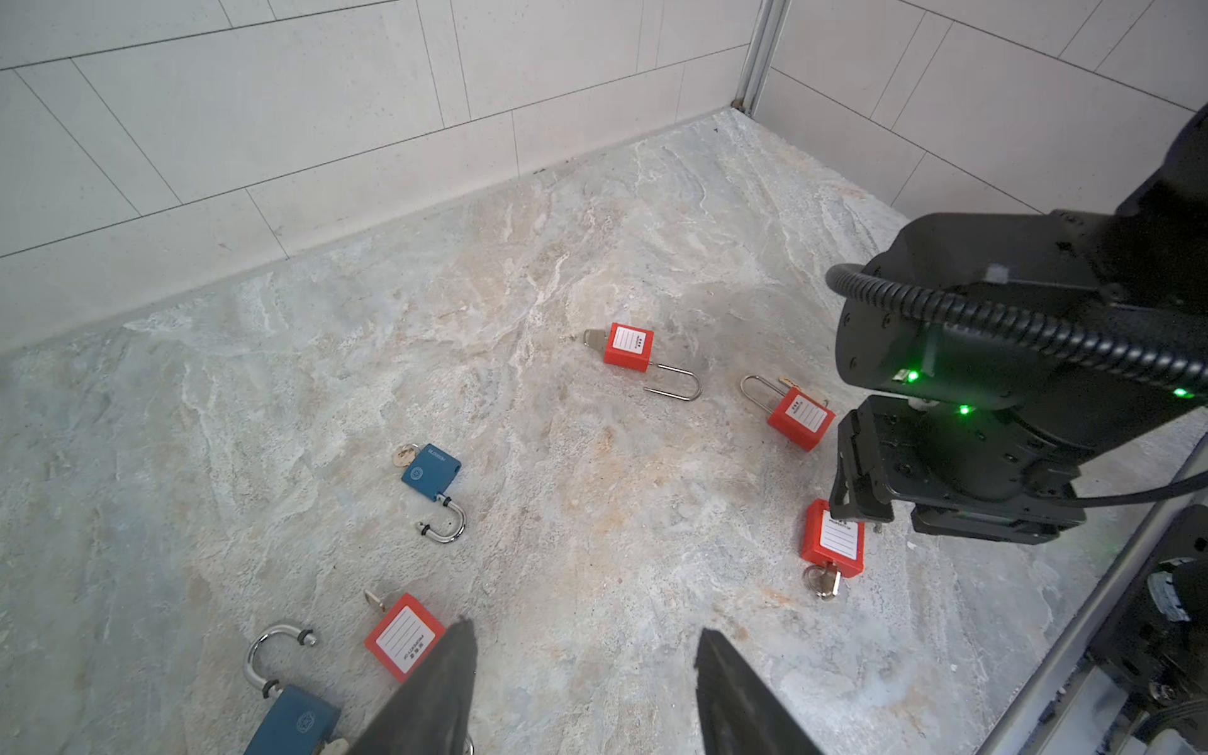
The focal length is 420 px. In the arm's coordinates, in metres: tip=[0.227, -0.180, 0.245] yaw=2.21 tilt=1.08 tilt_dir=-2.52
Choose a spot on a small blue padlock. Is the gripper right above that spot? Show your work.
Small blue padlock: pixel (430, 473)
Going straight down, the gripper lands at: (568, 697)
Offset right in the picture ≈ -0.120 m
Offset up in the picture ≈ 0.150 m
Picture right, in the arm's axes = (cos(yaw), sin(yaw)) = (cos(2.21), sin(2.21)) = (-0.597, 0.803)
Picture up, in the arm's axes = (-sin(yaw), cos(yaw)) = (-0.803, -0.597)
Move = offset right · picture right + offset up · picture up = -0.120 · (-0.597, 0.803) + 0.150 · (-0.803, -0.597) = (-0.049, -0.186) m
New position = tip + move = (0.227, -0.180) + (-0.049, -0.186) = (0.178, -0.366) m
Length of the move = √((-0.049)² + (-0.186)²) = 0.192 m
Lined up (within 0.02 m)? 0.192 ≥ 0.02, so no
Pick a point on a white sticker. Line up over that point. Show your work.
White sticker: pixel (404, 640)
Going straight down, the gripper lands at: (568, 697)
Offset right in the picture ≈ -0.113 m
Offset up in the picture ≈ 0.031 m
Picture right, in the arm's axes = (cos(yaw), sin(yaw)) = (cos(2.21), sin(2.21)) = (-0.597, 0.803)
Picture up, in the arm's axes = (-sin(yaw), cos(yaw)) = (-0.803, -0.597)
Move = offset right · picture right + offset up · picture up = -0.113 · (-0.597, 0.803) + 0.031 · (-0.803, -0.597) = (0.043, -0.109) m
New position = tip + move = (0.227, -0.180) + (0.043, -0.109) = (0.270, -0.289) m
Length of the move = √(0.043² + (-0.109)²) = 0.117 m
Already lined up (within 0.02 m)? 0.117 ≥ 0.02, so no
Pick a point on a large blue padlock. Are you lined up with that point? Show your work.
Large blue padlock: pixel (299, 721)
Going straight down, the gripper lands at: (568, 697)
Offset right in the picture ≈ -0.171 m
Offset up in the picture ≈ -0.011 m
Picture right, in the arm's axes = (cos(yaw), sin(yaw)) = (cos(2.21), sin(2.21)) = (-0.597, 0.803)
Picture up, in the arm's axes = (-sin(yaw), cos(yaw)) = (-0.803, -0.597)
Move = offset right · picture right + offset up · picture up = -0.171 · (-0.597, 0.803) + (-0.011) · (-0.803, -0.597) = (0.111, -0.131) m
New position = tip + move = (0.227, -0.180) + (0.111, -0.131) = (0.338, -0.311) m
Length of the move = √(0.111² + (-0.131)²) = 0.172 m
Lined up (within 0.02 m)? 0.172 ≥ 0.02, so no
